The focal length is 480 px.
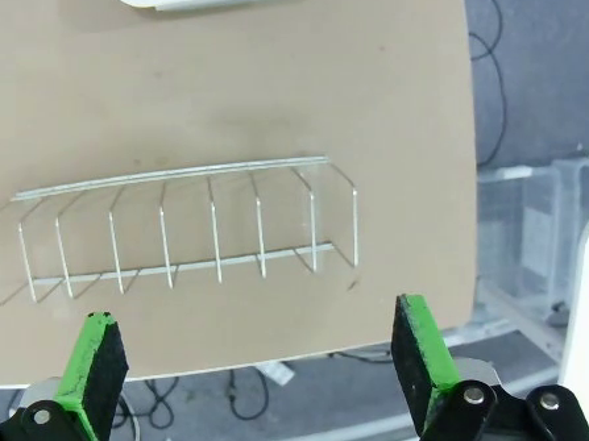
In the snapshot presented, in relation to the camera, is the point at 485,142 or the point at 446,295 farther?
the point at 485,142

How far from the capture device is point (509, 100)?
4.670 ft

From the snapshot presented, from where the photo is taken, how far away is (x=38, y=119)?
0.391 m

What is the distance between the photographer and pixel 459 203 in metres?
0.485

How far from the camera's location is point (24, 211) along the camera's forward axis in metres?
0.408

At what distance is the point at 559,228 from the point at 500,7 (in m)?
0.747

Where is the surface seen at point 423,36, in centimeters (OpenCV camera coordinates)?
(12.9, -18.0, 43.6)

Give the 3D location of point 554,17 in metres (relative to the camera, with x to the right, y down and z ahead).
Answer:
(0.913, -0.695, 1.391)

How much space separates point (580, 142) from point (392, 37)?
4.731ft

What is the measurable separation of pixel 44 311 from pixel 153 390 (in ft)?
3.781

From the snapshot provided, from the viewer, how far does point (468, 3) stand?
1327 millimetres

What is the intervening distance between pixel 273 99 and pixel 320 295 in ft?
0.654

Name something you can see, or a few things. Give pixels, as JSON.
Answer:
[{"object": "wire dish rack", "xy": [170, 228]}]

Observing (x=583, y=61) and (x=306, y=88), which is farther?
(x=583, y=61)

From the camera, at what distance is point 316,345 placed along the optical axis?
494 mm

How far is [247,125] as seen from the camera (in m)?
0.428

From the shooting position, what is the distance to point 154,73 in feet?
1.318

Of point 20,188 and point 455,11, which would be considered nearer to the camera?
point 20,188
